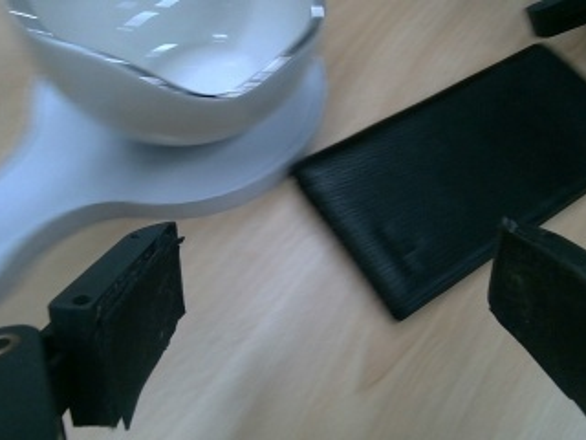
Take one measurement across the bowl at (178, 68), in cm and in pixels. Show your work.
Physical size ≈ 10.7 cm
Edge pixels: (43, 72), (304, 72)
Size in pixels = 304 − 43 = 261 px
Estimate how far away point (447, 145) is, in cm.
21.6
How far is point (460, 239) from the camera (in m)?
0.192
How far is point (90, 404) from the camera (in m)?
0.068
